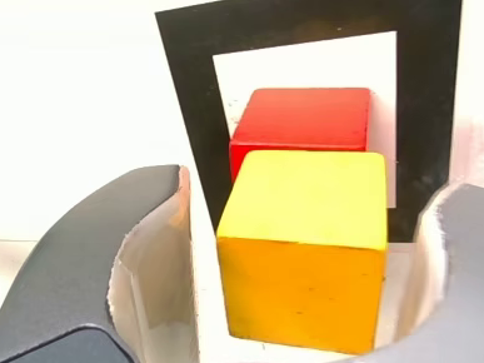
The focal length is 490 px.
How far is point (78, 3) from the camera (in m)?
0.18
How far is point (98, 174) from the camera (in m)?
0.23
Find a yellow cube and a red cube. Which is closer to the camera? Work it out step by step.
Yellow cube: pixel (303, 245), depth ≈ 10.6 cm
Red cube: pixel (303, 118), depth ≈ 15.5 cm
Compare the depths: 10.6 < 15.5
Closer: yellow cube
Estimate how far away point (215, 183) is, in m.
0.21
